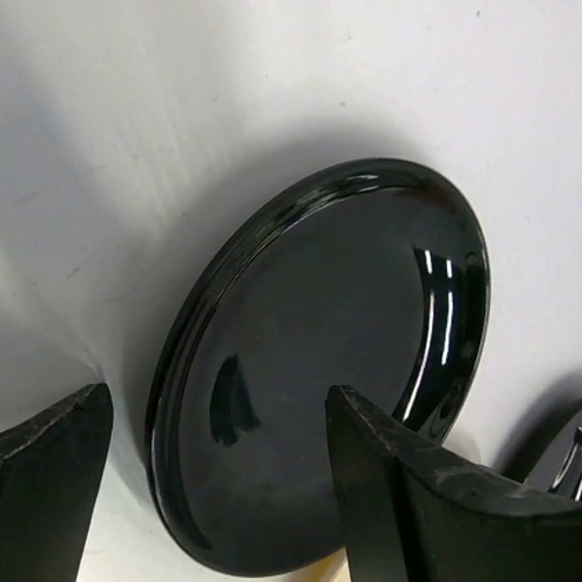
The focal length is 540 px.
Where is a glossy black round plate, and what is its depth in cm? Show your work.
Pixel: (351, 282)
Edge pixels: (163, 519), (466, 203)
Size in the image = √((466 − 163)² + (519 − 203)²) = 438 px
Actual size ≈ 14.2 cm
Depth = focal length × actual size / size in the image = 540 × 14.2 / 438 = 17.5 cm
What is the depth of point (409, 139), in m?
0.181
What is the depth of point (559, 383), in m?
0.326
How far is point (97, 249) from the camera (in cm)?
13.4
